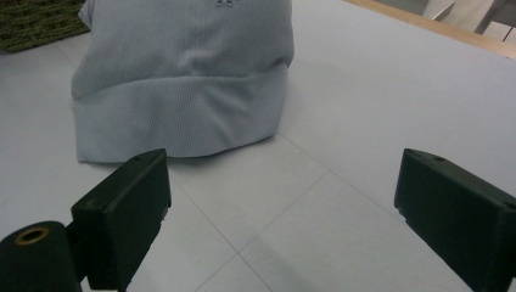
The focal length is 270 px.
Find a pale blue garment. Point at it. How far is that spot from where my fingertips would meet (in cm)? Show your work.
Where the fingertips would meet: at (278, 160), depth ≈ 11.2 cm
Pale blue garment: at (179, 82), depth ≈ 17.5 cm
Ahead = object depth - fingertip depth = 17.5 - 11.2 = 6.3 cm
Right of the fingertips ≈ -6.1 cm
Down from the fingertips ≈ -4.9 cm
Distance = √(ahead² + right² + down²) = √(6.3² + (-6.1)² + (-4.9)²) = 10.0 cm
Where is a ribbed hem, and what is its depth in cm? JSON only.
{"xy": [194, 116], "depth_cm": 18.4}
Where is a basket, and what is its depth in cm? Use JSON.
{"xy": [38, 21], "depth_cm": 30.2}
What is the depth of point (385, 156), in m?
0.215
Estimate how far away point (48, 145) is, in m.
0.215
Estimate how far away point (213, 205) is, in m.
0.183
